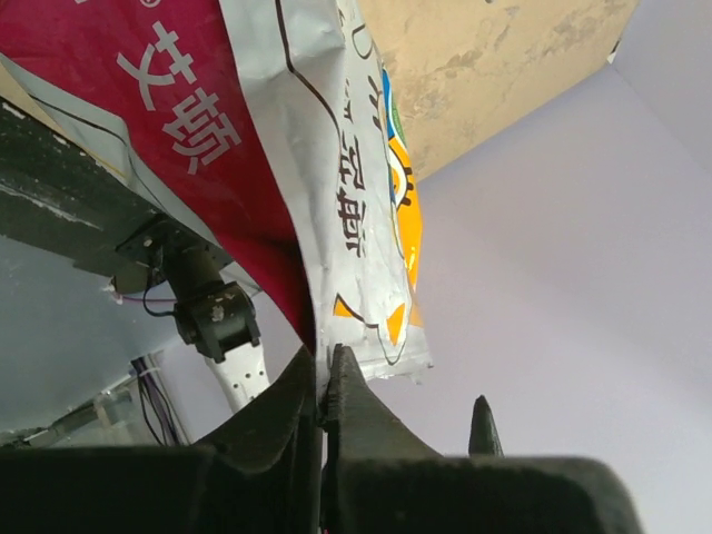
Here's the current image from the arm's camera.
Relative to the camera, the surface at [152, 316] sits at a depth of 750 mm.
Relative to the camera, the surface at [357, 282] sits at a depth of 150 mm.
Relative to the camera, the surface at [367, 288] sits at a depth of 157 mm.
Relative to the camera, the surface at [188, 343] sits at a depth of 568 mm.
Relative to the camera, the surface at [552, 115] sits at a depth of 883 mm.
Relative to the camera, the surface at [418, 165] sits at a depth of 807 mm.
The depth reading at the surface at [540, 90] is 803 mm.
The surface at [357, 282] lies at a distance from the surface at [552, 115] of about 867 mm.
